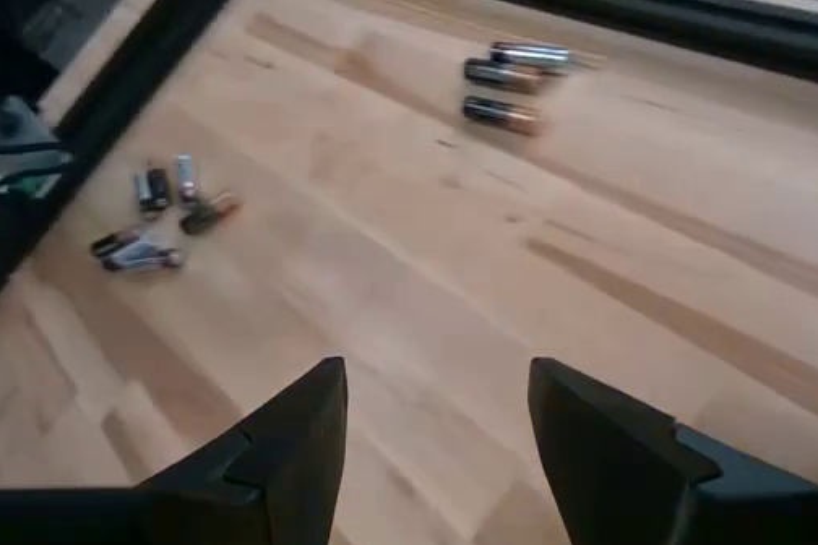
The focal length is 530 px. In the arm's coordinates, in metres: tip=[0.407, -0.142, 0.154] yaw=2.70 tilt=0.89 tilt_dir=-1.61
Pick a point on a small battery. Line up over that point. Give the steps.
Small battery: at (513, 117)
Spot straight below the gripper: (573, 463)
Gap right in the picture ~ -0.005 m
Gap up in the picture ~ 0.192 m
Picture right, in the arm's axes = (cos(yaw), sin(yaw)) = (cos(2.70), sin(2.70)) = (-0.904, 0.427)
Picture up, in the arm's axes = (-sin(yaw), cos(yaw)) = (-0.427, -0.904)
Move = gap right * picture right + gap up * picture up = -0.005 * (-0.904, 0.427) + 0.192 * (-0.427, -0.904) = (-0.077, -0.176) m
Goal = tip + move = (0.407, -0.142) + (-0.077, -0.176) = (0.330, -0.318) m
Distance to move = sqrt((-0.077)**2 + (-0.176)**2) = 0.192 m
Lined up to begin with (within 0.02 m)? 0.192 >= 0.02, so no
